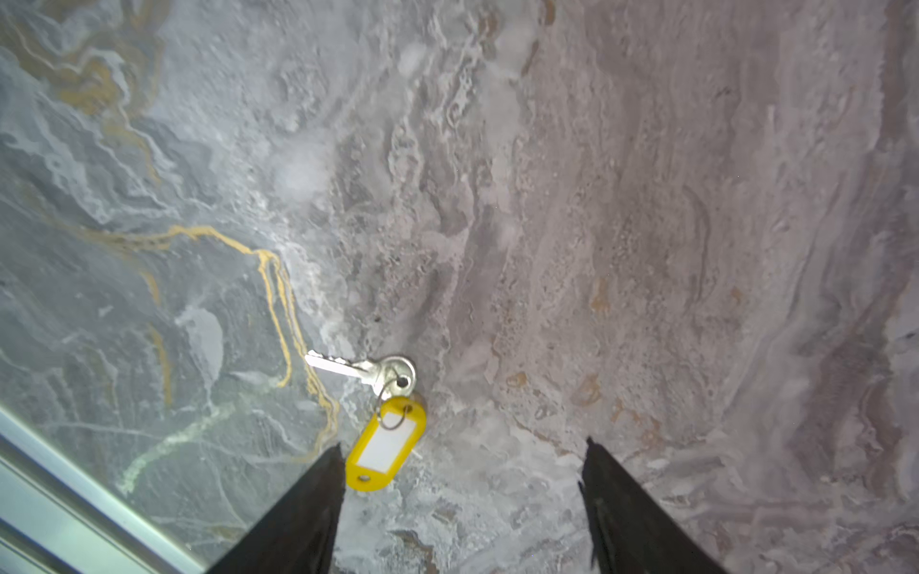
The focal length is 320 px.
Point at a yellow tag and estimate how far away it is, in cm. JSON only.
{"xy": [381, 451], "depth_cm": 13.7}
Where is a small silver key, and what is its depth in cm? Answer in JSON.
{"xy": [387, 375], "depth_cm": 13.0}
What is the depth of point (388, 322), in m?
0.124
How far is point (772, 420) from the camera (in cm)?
16.4
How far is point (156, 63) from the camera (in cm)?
9.3
